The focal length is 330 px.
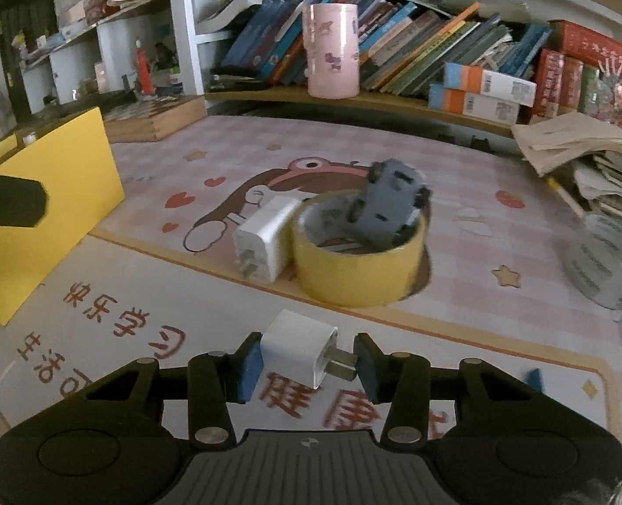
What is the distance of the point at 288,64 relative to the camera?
1.842 feet

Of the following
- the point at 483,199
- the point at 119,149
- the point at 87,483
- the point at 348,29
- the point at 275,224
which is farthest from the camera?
the point at 119,149

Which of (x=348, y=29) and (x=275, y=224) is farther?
(x=348, y=29)

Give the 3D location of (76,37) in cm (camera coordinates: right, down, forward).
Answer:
(-75.4, -71.1, 67.8)

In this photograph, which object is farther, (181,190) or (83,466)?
(181,190)

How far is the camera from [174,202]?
13.00 inches

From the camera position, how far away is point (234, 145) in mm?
450

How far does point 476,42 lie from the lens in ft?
1.32

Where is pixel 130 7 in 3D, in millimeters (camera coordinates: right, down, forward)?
(-455, -632, 563)

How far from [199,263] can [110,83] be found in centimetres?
89.5

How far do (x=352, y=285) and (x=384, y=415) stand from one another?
0.264 ft

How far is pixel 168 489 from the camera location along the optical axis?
39mm

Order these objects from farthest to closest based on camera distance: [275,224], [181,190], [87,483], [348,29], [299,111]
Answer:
[299,111] → [348,29] → [181,190] → [275,224] → [87,483]

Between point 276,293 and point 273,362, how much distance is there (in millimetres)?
96

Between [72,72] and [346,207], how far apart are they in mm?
1338

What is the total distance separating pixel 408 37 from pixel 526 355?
51.6 centimetres

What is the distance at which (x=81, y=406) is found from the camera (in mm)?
54

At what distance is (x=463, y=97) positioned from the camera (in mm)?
425

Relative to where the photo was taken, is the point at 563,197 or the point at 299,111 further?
the point at 299,111

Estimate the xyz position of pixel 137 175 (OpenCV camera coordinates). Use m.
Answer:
(-0.237, -0.107, 0.397)

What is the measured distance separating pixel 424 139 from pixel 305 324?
41.3 centimetres

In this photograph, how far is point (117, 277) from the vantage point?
241 mm

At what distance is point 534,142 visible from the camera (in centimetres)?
31.2
